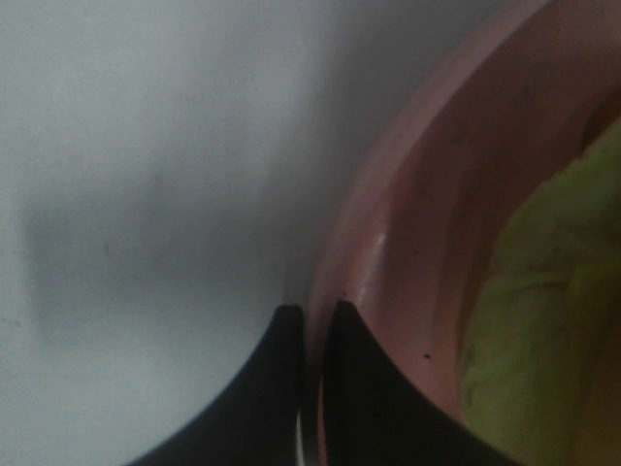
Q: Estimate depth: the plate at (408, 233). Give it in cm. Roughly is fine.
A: About 12 centimetres.
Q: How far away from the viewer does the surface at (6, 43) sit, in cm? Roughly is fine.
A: About 10 centimetres.
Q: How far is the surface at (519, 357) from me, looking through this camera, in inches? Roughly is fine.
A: About 5 inches.
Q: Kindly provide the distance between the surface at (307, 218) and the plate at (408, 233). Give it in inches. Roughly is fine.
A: About 1 inch.
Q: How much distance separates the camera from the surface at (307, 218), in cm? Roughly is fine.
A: About 12 centimetres.
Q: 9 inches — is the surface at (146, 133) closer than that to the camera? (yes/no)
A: Yes.
